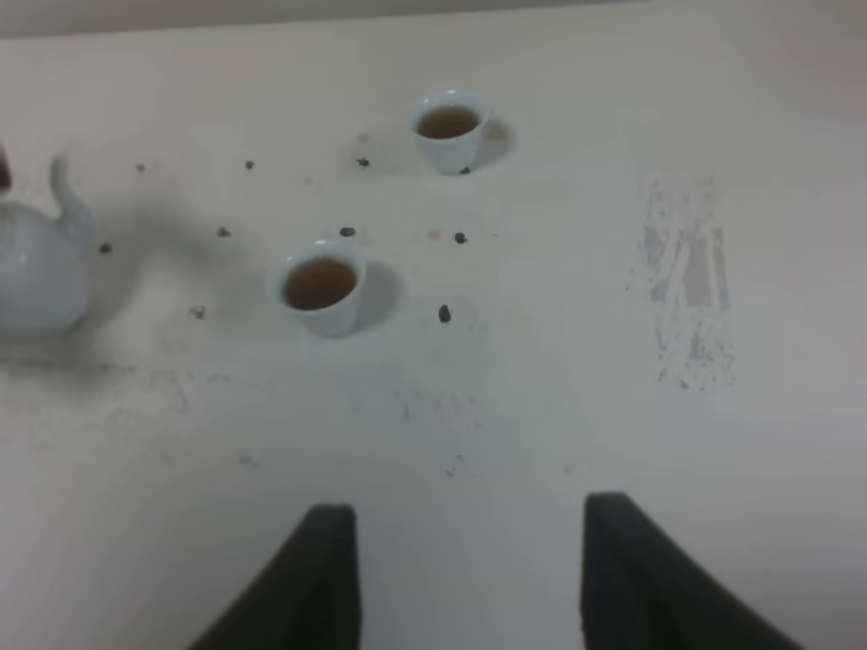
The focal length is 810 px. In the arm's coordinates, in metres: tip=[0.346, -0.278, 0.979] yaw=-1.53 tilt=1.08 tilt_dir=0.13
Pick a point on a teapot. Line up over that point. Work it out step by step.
Teapot: pixel (44, 249)
Going straight down, the gripper lands: below the picture
Error right in the picture ≈ -0.262 m
Error up in the picture ≈ 0.283 m
Picture right, in the arm's axes = (cos(yaw), sin(yaw)) = (cos(-1.53), sin(-1.53)) = (0.041, -0.999)
Picture up, in the arm's axes = (-sin(yaw), cos(yaw)) = (0.999, 0.041)
Move = error right × picture right + error up × picture up = -0.262 × (0.041, -0.999) + 0.283 × (0.999, 0.041) = (0.272, 0.273) m
Goal = tip + move = (0.346, -0.278) + (0.272, 0.273) = (0.618, -0.005) m
Length of the move = √(0.272² + 0.273²) = 0.385 m
Already lined up (within 0.02 m)? 0.385 ≥ 0.02, so no
